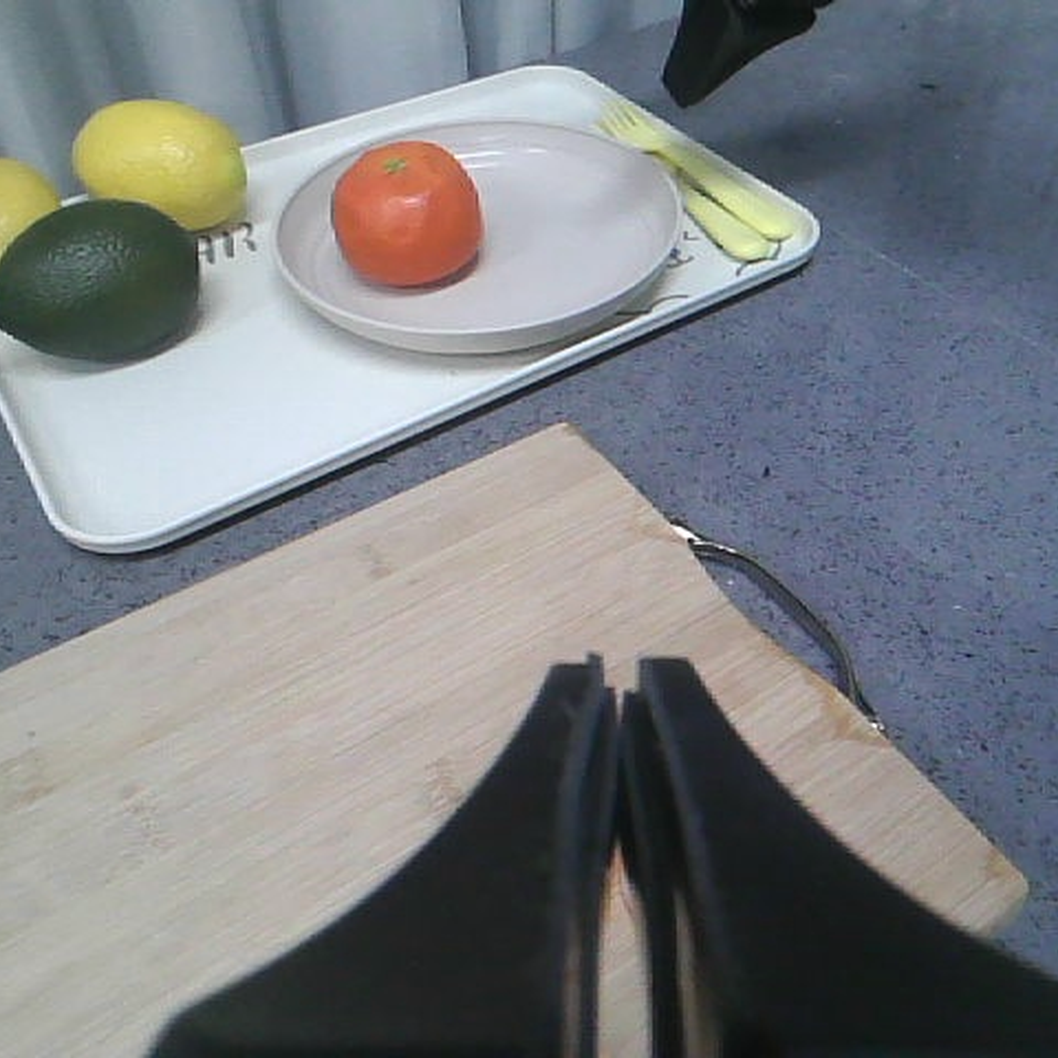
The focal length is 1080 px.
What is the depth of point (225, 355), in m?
0.493
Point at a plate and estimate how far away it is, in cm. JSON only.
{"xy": [580, 210], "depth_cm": 58.2}
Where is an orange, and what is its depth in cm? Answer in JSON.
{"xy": [408, 225], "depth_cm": 48.8}
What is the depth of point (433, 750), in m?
0.332
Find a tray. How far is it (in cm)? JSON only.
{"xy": [148, 450], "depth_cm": 44.7}
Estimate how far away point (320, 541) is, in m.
0.393
